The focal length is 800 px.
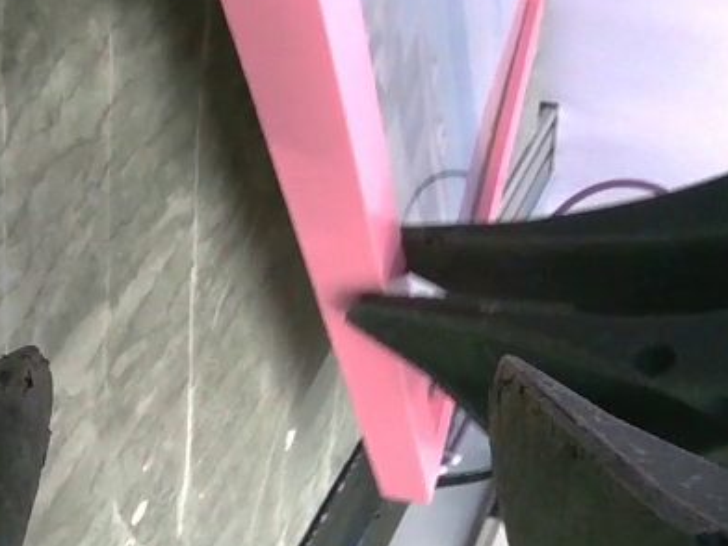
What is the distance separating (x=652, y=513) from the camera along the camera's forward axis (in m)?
0.081

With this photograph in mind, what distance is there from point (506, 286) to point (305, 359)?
0.462 ft

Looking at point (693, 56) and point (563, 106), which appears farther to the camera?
point (563, 106)

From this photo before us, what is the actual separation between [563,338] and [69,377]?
0.407 feet

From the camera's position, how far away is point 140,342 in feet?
0.753

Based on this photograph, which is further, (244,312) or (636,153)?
(636,153)

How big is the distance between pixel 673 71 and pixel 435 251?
0.535 m

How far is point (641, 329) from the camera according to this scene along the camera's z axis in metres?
0.184

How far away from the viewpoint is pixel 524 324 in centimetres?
19.7

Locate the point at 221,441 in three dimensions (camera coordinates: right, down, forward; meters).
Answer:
(-0.053, 0.062, 0.292)

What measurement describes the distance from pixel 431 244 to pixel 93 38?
0.338 feet

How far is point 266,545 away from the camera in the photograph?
355 mm

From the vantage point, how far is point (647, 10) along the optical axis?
2.148ft

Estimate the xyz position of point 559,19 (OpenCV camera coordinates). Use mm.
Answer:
(163, -212, 685)

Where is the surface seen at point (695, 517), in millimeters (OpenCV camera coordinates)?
(31, 23, 78)

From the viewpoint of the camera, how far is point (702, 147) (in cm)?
70.9

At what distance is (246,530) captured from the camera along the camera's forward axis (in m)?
0.329

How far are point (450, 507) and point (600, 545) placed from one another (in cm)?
64.7

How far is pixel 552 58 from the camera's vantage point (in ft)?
2.331

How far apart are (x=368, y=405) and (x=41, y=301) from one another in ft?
0.380

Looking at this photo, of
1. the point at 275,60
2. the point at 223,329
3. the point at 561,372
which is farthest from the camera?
the point at 223,329

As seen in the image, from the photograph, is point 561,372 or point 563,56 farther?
point 563,56

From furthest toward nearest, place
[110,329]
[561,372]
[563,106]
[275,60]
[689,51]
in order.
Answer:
1. [563,106]
2. [689,51]
3. [110,329]
4. [561,372]
5. [275,60]
